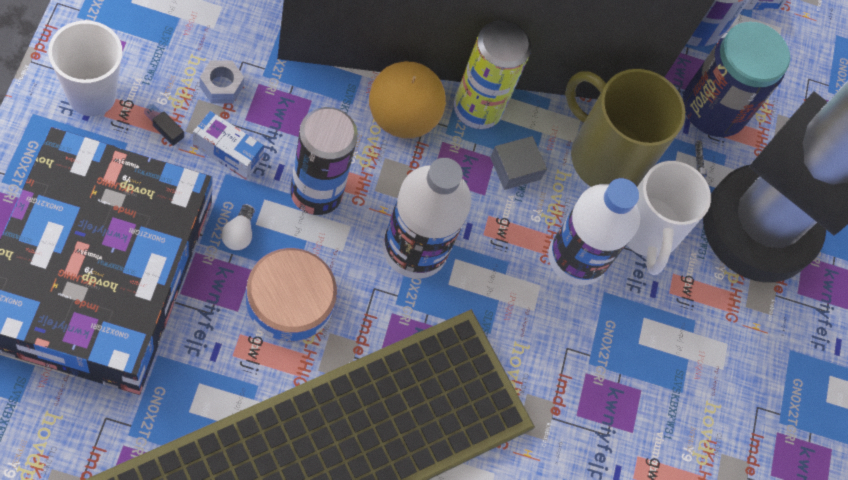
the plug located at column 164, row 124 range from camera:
1.28 metres
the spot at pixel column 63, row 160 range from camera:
1.20 metres
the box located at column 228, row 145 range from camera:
1.27 metres
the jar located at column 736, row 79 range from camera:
1.30 metres
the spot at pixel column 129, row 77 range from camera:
1.31 metres
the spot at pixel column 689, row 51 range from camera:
1.44 metres
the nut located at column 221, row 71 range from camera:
1.32 metres
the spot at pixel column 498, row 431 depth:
1.21 metres
